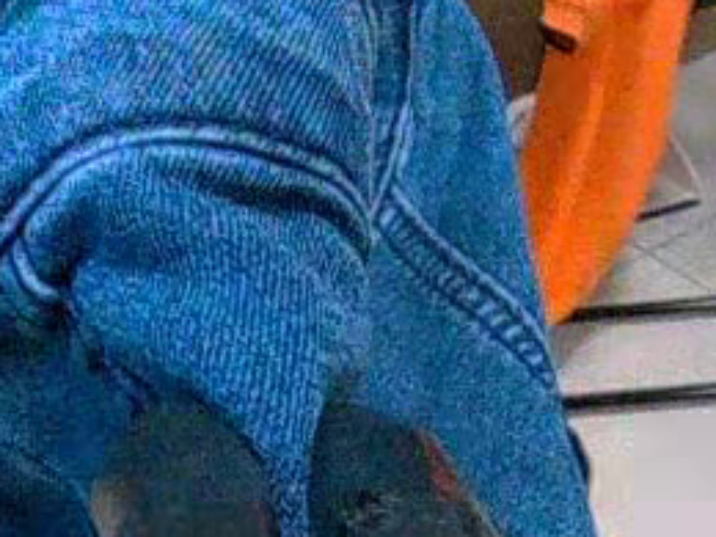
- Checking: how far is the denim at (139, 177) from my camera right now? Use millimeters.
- Approx. 103 millimeters.
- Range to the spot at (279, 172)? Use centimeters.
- Approx. 10.8 centimeters.
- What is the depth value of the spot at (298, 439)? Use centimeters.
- Approx. 9.0 centimeters.
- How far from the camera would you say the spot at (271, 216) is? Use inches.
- Approx. 4.2 inches.
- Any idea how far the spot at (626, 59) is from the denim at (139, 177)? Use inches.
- Approx. 37.2 inches.
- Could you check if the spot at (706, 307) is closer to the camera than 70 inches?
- Yes.
